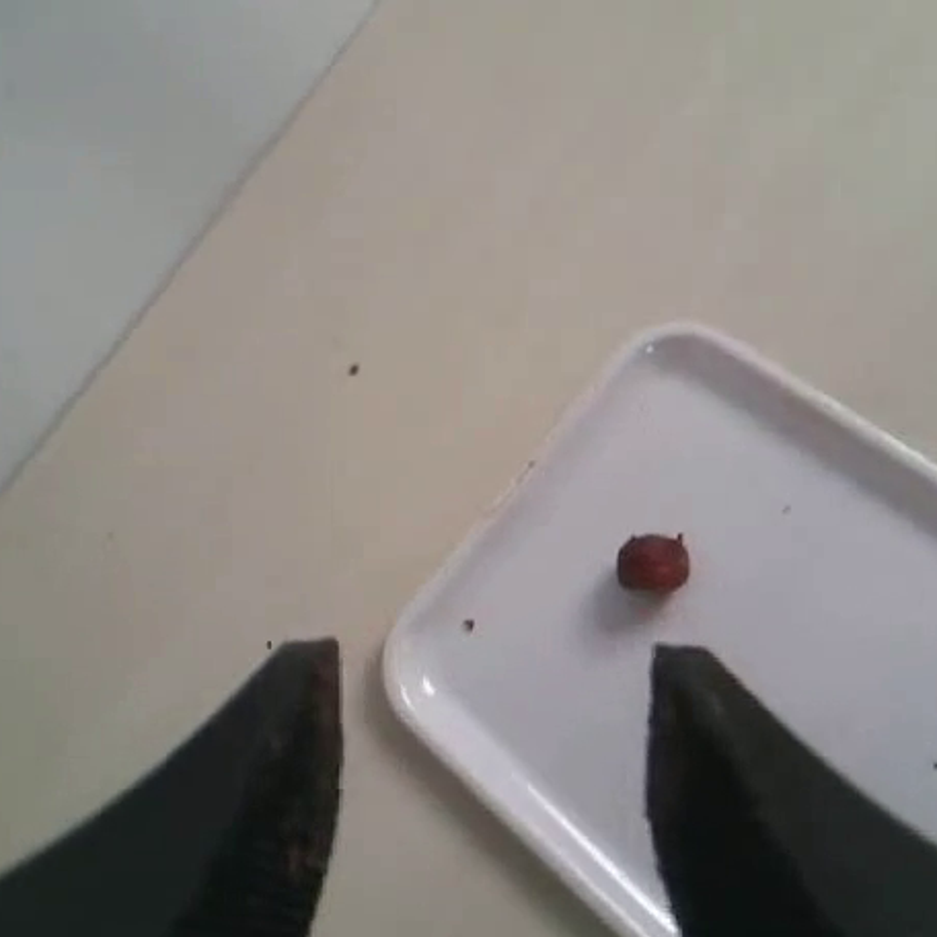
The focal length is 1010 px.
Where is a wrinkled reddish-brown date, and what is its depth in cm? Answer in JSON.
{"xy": [652, 559], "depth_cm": 35.6}
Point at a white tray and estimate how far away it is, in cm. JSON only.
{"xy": [931, 642], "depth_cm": 34.5}
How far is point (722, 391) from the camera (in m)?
0.388
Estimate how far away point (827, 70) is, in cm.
41.8
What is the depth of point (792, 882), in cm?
7.1
